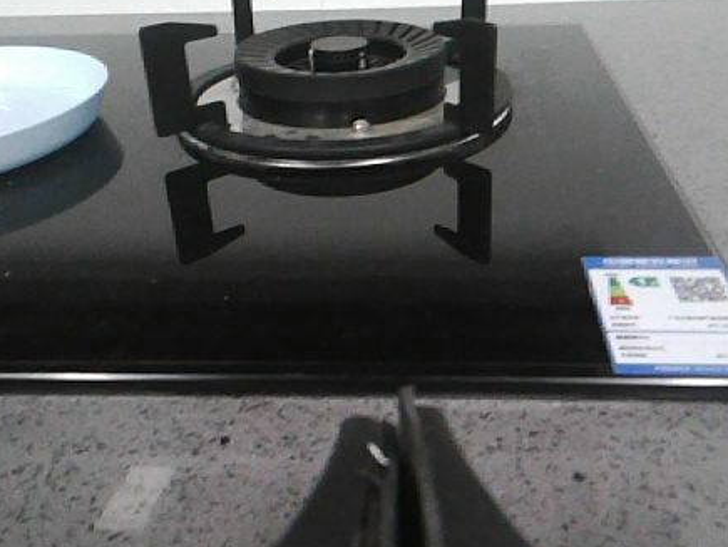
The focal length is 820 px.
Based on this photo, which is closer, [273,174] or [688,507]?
[688,507]

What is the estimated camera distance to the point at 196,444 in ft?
0.741

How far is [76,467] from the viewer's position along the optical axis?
0.221 m

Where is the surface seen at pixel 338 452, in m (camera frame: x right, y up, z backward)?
(-0.003, -0.022, -0.100)

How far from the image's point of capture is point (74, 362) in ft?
0.831

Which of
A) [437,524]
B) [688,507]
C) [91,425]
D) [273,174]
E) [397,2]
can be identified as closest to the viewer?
[437,524]

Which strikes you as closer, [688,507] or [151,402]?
[688,507]

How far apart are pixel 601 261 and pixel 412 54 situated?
176 mm

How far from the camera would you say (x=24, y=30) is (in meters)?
0.662

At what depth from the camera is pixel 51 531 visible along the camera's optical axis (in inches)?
7.96

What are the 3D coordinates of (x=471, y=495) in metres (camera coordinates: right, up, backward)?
(0.012, -0.024, -0.089)

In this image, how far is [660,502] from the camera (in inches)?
7.84

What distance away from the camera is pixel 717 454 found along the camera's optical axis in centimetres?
21.2

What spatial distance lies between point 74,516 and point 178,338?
68 mm

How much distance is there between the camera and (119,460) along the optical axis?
222mm

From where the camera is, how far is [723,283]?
268 millimetres

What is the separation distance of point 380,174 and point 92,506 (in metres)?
0.200

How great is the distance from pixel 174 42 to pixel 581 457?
0.844 feet

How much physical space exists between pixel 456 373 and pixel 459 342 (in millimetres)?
15

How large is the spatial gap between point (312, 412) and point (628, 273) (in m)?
0.119

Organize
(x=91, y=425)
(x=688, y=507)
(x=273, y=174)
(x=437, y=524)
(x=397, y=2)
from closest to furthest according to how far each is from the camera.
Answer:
(x=437, y=524)
(x=688, y=507)
(x=91, y=425)
(x=273, y=174)
(x=397, y=2)

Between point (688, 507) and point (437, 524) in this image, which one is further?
point (688, 507)

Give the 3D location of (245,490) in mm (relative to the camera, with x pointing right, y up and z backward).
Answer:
(-30, -55, -210)
